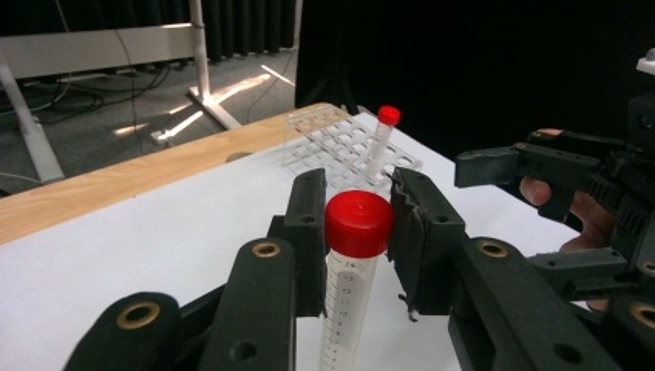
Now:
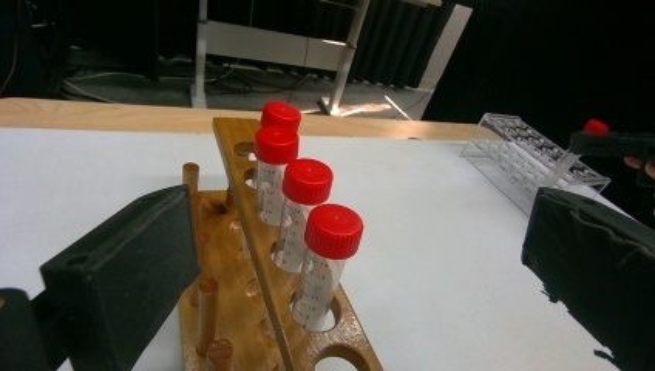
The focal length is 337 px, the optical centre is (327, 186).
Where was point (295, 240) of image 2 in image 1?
out of view
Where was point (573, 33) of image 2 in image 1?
out of view
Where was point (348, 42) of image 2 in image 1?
[192, 22]
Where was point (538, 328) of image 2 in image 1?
out of view
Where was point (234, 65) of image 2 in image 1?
[70, 79]
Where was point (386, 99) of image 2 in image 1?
[264, 68]
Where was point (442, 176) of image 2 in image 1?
[255, 208]
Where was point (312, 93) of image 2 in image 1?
[179, 86]
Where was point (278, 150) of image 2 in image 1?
out of view
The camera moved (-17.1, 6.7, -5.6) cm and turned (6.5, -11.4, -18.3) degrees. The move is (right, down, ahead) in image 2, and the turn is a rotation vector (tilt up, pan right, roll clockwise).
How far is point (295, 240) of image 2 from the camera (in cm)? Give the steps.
In image 1: out of view, so can't triangulate
Estimated depth ≈ 15.5 cm
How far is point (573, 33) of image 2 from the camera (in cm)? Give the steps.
In image 1: out of view, so can't triangulate
Estimated depth ≈ 113.0 cm
